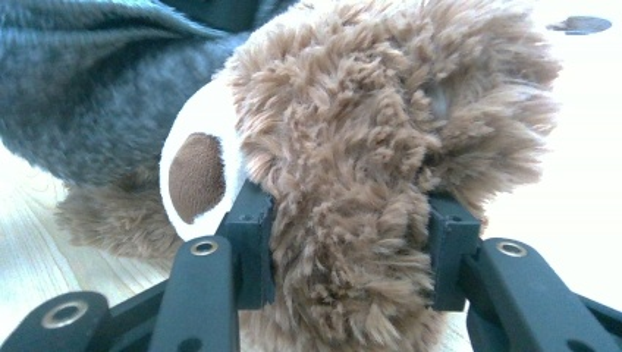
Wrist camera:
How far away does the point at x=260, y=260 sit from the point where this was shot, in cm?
about 7.1 centimetres
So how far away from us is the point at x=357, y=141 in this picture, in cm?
about 7.5 centimetres
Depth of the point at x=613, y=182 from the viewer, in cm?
about 16.3 centimetres
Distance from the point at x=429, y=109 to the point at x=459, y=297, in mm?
about 44 millimetres
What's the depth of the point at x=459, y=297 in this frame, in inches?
about 2.8 inches
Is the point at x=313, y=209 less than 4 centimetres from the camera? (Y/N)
N
